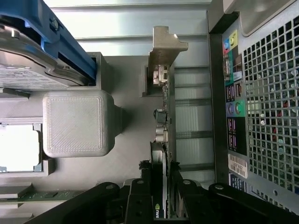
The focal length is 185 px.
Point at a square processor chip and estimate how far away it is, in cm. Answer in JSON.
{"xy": [16, 147], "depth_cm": 19.5}
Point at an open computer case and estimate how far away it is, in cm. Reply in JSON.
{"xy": [262, 117], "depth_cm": 14.7}
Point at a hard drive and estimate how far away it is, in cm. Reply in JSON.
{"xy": [33, 60], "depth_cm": 10.0}
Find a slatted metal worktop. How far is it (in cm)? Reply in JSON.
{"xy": [139, 21], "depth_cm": 22.5}
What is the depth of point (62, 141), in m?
0.076
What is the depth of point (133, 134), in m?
0.216
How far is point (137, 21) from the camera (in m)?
0.225
